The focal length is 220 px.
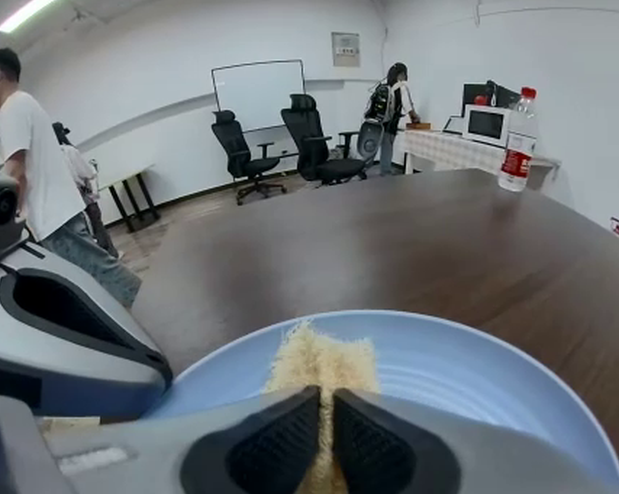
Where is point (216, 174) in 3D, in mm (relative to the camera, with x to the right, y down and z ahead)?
(-1544, -1234, 3537)

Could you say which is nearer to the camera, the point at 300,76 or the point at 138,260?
the point at 138,260

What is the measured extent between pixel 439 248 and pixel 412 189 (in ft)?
0.725

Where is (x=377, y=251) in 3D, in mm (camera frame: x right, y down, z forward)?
(75, 4, 237)

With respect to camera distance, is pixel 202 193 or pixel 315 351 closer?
pixel 315 351

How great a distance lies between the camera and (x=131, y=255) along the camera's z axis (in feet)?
7.629

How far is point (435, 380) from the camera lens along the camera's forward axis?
0.324 feet

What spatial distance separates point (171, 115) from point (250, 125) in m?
1.244

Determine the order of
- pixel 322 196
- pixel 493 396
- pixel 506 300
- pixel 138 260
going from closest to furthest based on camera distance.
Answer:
pixel 493 396, pixel 506 300, pixel 322 196, pixel 138 260

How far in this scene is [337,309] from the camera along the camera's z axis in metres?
0.172

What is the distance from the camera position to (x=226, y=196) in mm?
3432

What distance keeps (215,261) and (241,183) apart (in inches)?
148.24

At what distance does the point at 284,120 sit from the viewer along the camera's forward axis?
2116mm

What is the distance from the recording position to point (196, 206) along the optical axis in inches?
129.99

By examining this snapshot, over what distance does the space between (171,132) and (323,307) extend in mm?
4058

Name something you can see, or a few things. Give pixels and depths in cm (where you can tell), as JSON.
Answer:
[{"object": "plate", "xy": [508, 386], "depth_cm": 7.7}, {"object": "water bottle", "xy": [516, 138]}, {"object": "sponge", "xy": [322, 358], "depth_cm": 11.2}]

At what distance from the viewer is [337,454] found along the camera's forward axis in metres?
0.084

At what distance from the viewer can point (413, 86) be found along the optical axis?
9.957 ft
